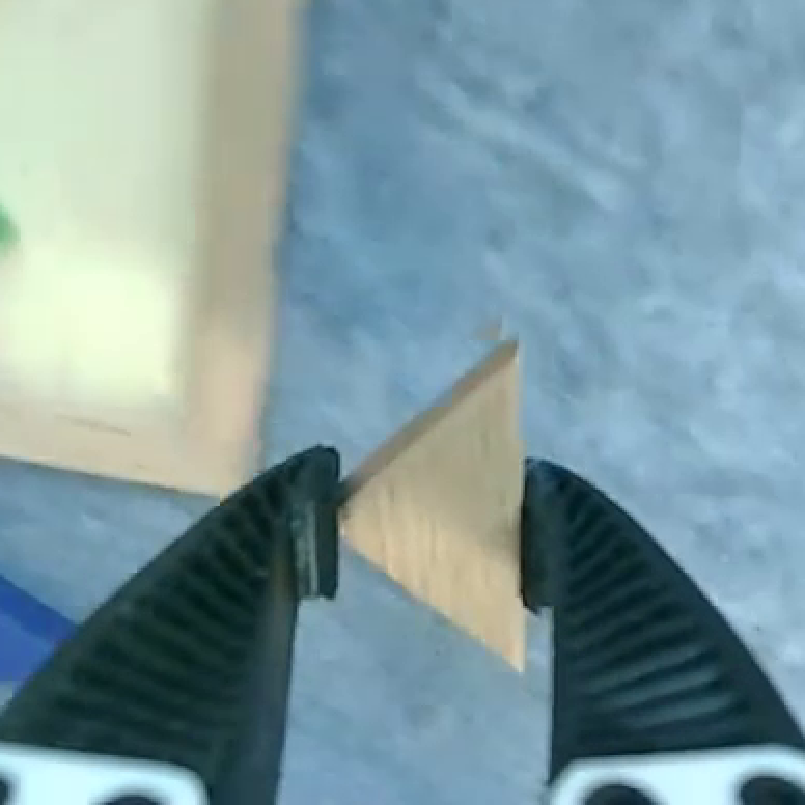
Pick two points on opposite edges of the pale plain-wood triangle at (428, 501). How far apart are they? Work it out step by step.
Physical size ≈ 2.2 cm
Edge pixels: (343, 503), (521, 500)
Apparent size = √((521 - 343)² + (503 - 500)²) = 178 px
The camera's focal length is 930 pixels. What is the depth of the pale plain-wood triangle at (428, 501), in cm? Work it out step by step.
Depth = focal length × physical size / apparent size = 930 × 2.2 / 178 = 11.5 cm
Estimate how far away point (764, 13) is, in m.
0.129
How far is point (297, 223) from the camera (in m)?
0.143
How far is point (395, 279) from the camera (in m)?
0.146
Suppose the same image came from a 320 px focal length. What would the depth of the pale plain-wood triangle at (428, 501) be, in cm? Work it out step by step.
Depth = focal length × physical size / apparent size = 320 × 2.2 / 178 = 4.0 cm
